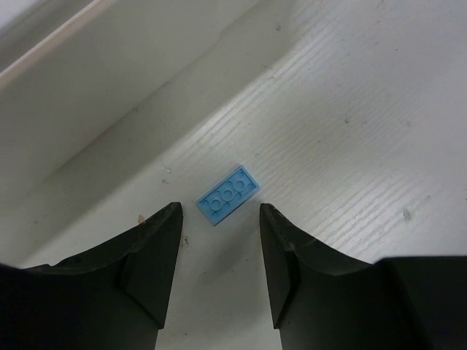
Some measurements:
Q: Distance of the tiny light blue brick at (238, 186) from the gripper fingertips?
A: about 0.015 metres
